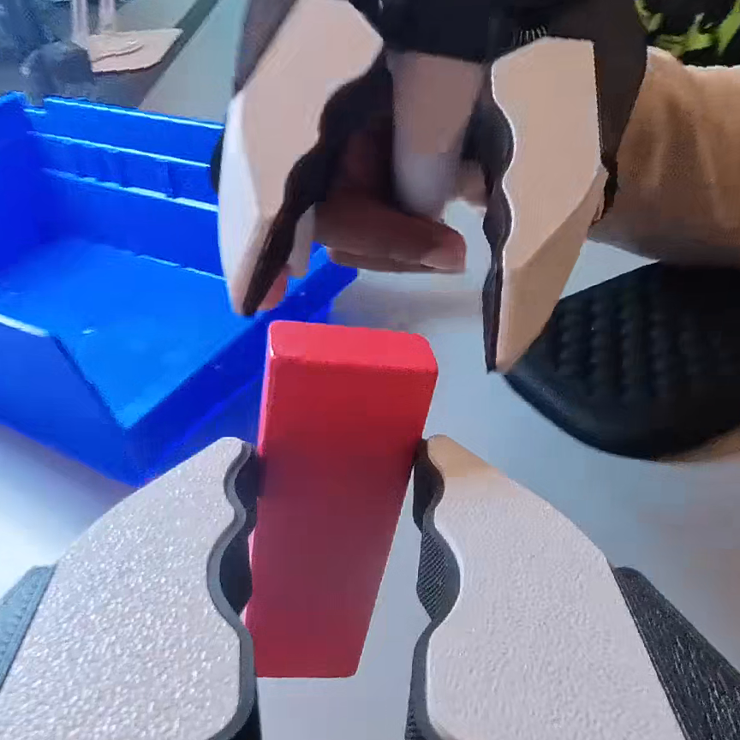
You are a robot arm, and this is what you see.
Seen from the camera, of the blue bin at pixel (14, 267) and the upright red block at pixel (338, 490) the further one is the blue bin.
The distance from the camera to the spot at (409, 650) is 266 mm.
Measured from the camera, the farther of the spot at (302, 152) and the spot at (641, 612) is the spot at (302, 152).
